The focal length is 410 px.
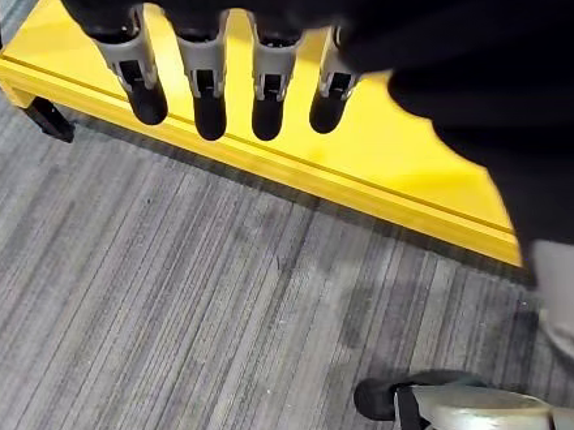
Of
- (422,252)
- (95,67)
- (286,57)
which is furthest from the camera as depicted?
(422,252)

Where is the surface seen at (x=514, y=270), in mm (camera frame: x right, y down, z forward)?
(319, 79, 612)

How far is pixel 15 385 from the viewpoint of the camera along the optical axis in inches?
20.74

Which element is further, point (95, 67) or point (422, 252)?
point (422, 252)

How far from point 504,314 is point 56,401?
0.624 metres

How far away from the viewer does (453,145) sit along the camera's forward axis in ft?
0.286

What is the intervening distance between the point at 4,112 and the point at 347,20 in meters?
0.792

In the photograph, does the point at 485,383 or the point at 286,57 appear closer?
the point at 286,57

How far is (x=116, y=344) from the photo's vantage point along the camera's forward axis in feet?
1.803

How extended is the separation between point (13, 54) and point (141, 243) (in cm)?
29.9

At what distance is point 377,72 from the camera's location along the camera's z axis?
0.072 meters

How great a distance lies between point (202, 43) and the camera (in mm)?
120

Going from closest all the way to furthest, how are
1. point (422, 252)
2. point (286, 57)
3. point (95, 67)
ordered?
point (286, 57) → point (95, 67) → point (422, 252)

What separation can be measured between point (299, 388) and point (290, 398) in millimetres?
17

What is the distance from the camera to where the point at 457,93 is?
0.066 m

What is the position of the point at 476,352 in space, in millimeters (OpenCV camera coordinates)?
(254, 186, 579)

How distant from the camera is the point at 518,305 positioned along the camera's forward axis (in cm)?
59.9

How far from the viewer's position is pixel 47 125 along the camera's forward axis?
618mm

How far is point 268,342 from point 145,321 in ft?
0.579

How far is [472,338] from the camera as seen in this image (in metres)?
0.584

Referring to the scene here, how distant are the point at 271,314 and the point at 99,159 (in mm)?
371

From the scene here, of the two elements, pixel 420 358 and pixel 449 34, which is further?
pixel 420 358

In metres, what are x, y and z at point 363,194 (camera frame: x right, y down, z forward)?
(0.085, -0.023, 0.468)
